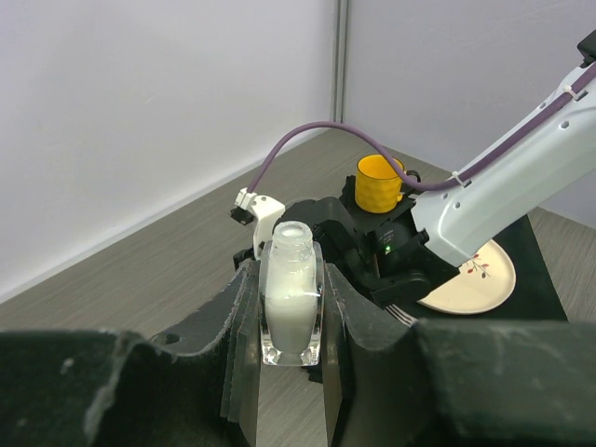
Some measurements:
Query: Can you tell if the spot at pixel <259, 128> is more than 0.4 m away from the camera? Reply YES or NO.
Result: YES
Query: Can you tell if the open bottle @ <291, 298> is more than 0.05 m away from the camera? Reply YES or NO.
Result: YES
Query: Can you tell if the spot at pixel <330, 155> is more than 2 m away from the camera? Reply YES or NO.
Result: NO
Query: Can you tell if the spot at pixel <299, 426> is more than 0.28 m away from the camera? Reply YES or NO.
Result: YES
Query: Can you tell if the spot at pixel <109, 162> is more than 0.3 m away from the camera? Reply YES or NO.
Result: YES
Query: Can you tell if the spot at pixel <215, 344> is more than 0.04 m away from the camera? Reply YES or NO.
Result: YES
